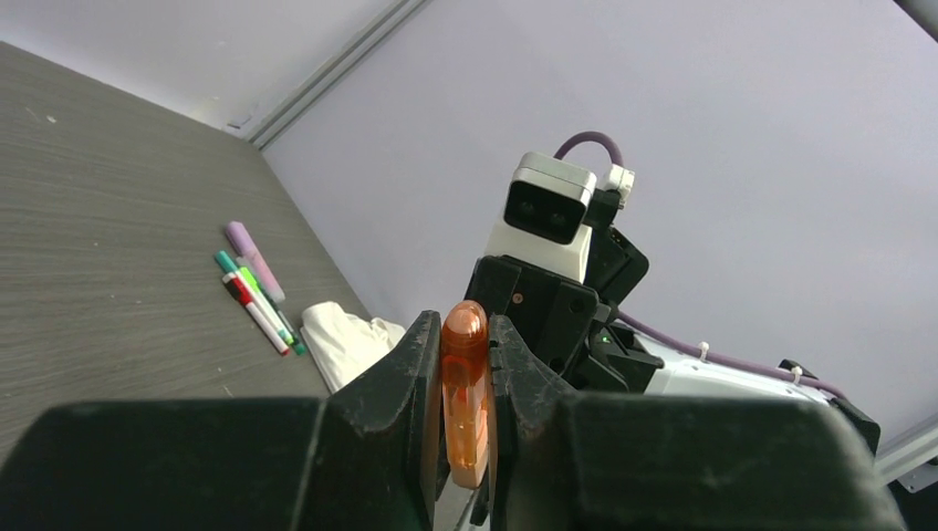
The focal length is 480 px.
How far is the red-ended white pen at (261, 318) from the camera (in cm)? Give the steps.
True size ~ 11.2 cm
Edges: (225, 274), (289, 352)
Apparent size = sqrt((289 - 225)**2 + (352 - 274)**2) = 101 px
Depth = focal length * true size / apparent size = 480 * 11.2 / 101 = 53.2 cm
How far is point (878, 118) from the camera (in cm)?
67.5
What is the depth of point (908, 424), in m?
0.67
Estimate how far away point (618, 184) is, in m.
0.26
